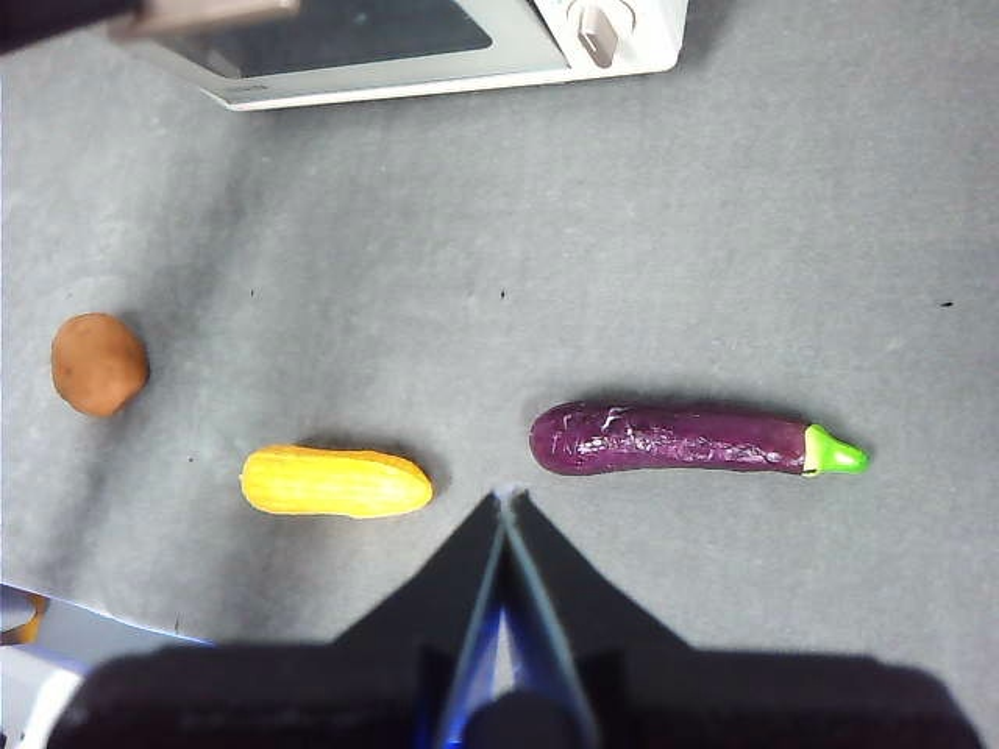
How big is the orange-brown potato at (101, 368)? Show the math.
Physical size ~ 7.8 cm
Edge pixels: (60, 327), (130, 397)
Size in the image = sqrt((130 - 60)**2 + (397 - 327)**2) = 99 px
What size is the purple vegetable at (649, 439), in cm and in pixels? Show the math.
Physical size ~ 15.5 cm
Edge pixels: (529, 439), (834, 439)
Size in the image = 834 - 529 = 305 px
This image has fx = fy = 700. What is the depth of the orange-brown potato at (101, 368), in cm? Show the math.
Distance = focal length * physical size / size in the image = 700 * 7.8 / 99 = 55.2 cm
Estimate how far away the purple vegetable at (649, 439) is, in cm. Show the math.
Distance = focal length * physical size / size in the image = 700 * 15.5 / 305 = 35.6 cm
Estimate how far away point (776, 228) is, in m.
0.40
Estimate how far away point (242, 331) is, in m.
0.54
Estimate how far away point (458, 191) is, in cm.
49.2
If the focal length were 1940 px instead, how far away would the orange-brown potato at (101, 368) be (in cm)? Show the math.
Distance = focal length * physical size / size in the image = 1940 * 7.8 / 99 = 152.8 cm
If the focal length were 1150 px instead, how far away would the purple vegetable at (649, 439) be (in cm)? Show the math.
Distance = focal length * physical size / size in the image = 1150 * 15.5 / 305 = 58.4 cm
